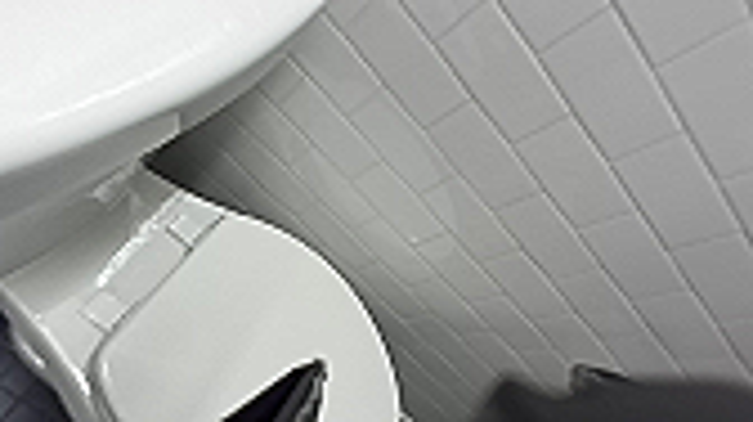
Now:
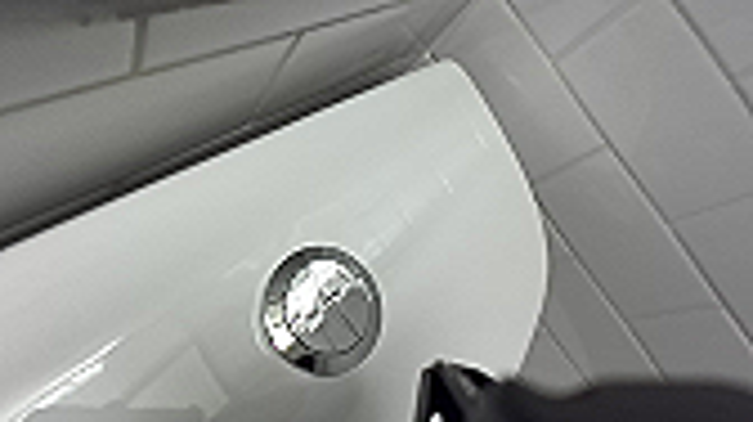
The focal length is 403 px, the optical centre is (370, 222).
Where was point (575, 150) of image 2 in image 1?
out of view
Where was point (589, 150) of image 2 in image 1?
out of view
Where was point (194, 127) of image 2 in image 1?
out of view
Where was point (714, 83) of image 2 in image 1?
out of view
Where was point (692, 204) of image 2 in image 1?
out of view
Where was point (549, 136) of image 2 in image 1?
out of view
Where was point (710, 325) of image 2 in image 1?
[491, 23]
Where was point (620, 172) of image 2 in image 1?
out of view
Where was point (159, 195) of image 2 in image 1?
out of view
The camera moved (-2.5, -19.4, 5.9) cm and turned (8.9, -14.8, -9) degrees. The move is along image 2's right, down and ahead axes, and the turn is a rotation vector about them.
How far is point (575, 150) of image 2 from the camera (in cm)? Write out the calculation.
Same point in image 1: out of view, so can't triangulate
Depth ≈ 32.9 cm
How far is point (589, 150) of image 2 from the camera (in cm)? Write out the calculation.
Same point in image 1: out of view, so can't triangulate
Depth ≈ 32.2 cm
